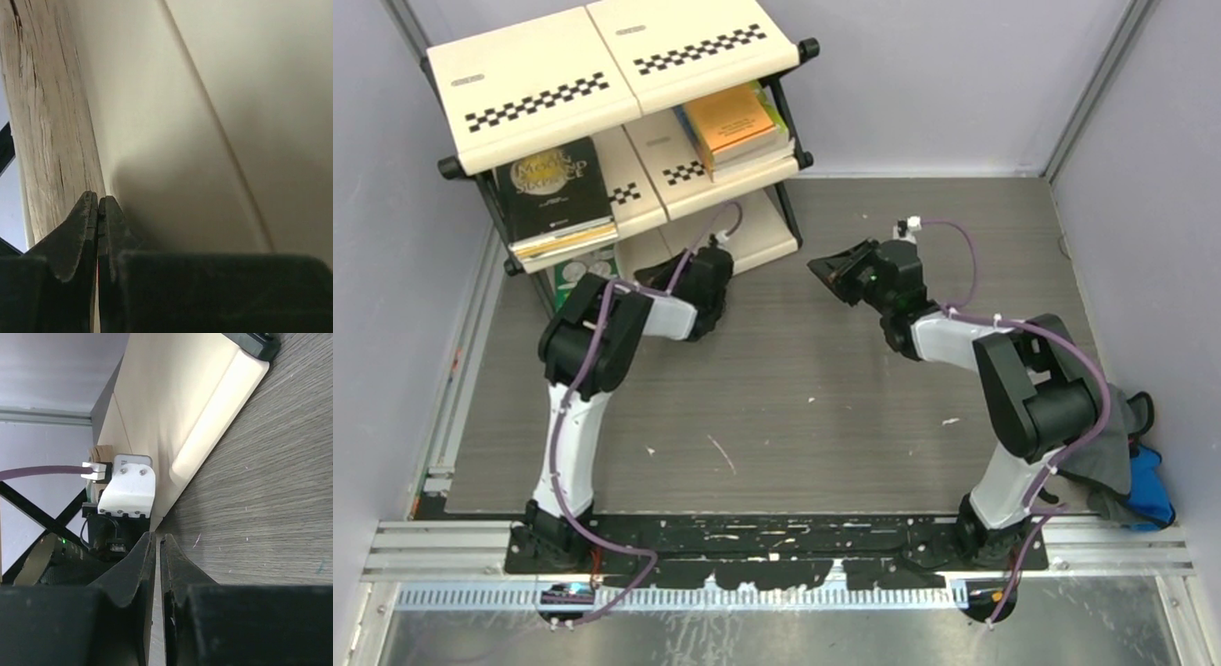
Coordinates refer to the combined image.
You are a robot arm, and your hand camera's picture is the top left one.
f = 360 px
**Question:** How far is the book at (45, 113) from where the picture was taken? Answer in m. Reply in plain English.
**Answer:** In this image, the depth of the book at (45, 113) is roughly 0.158 m.

**Question:** How far is pixel (24, 271) from where the picture was taken? Answer in m. Reply in plain English.
**Answer:** In this image, the depth of pixel (24, 271) is roughly 0.032 m.

**Question:** How far is the cream panel at (299, 105) from where the picture was taken? Answer in m. Reply in plain English.
**Answer:** In this image, the depth of the cream panel at (299, 105) is roughly 0.065 m.

**Question:** How far is pixel (306, 245) from where the picture was taken? Answer in m. Reply in plain English.
**Answer:** In this image, the depth of pixel (306, 245) is roughly 0.068 m.

